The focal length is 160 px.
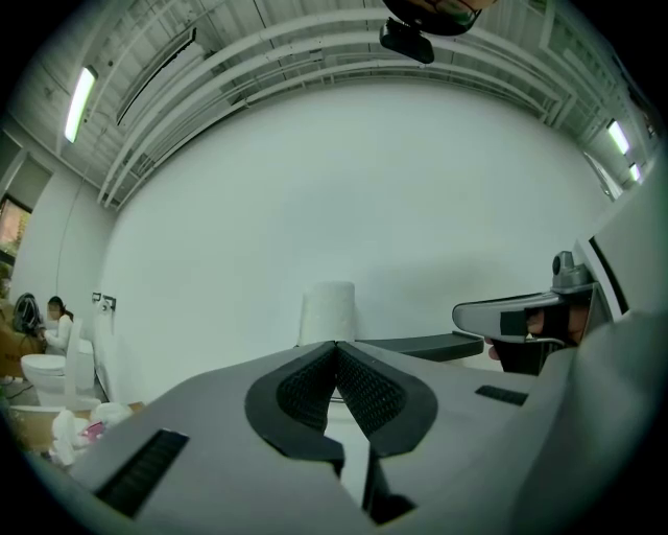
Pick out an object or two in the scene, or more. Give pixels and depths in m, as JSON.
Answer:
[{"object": "roll", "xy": [327, 310], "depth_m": 0.216}]

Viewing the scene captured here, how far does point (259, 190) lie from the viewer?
1.582 feet

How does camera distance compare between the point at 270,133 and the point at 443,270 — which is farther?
the point at 270,133

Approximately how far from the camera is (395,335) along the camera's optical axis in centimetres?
28.7

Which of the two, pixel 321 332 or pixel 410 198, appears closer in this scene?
pixel 321 332

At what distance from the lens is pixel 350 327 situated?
222 mm

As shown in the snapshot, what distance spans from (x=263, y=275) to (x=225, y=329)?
7.33 inches

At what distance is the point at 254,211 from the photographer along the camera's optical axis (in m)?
0.454

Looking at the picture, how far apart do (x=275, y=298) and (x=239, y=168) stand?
2.000 ft

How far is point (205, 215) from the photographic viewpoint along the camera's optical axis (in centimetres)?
51.5

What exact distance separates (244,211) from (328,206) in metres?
0.287

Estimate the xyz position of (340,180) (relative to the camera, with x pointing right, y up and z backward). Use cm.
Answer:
(1.8, 24.6, -42.3)

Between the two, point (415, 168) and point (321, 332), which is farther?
point (415, 168)

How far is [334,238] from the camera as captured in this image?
37.1 cm

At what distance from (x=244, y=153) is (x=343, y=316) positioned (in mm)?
857

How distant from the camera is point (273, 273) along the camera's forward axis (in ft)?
1.231

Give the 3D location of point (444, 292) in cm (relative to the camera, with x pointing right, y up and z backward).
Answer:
(23.1, -5.7, -29.1)

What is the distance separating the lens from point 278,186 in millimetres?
469
